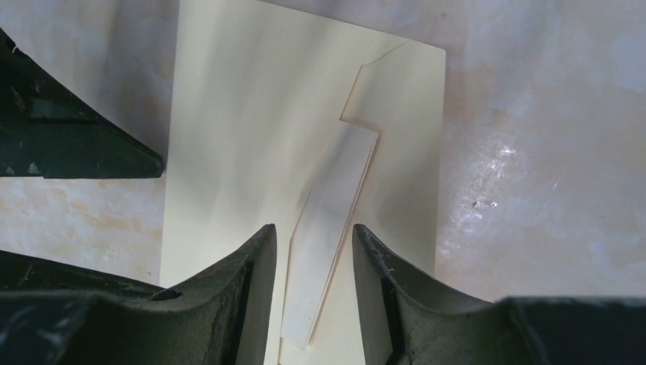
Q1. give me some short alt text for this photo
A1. A robot gripper's view of a pale strip on a cream sheet over a marbled surface.

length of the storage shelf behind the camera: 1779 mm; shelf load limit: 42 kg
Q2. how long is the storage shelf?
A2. 1779 mm

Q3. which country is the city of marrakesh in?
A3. Marrakesh is in Morocco.

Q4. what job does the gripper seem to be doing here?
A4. It seems to be lining up to handle the narrow pale strip on the cream sheet.

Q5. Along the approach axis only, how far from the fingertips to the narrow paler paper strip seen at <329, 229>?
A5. I'd say 13 mm.

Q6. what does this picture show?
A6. a flat cream-coloured sheet or panel with a narrow pale strip lying across it, on a shiny marbled surface, with dark gripper fingers at the bottom edge and other dark parts on the left.

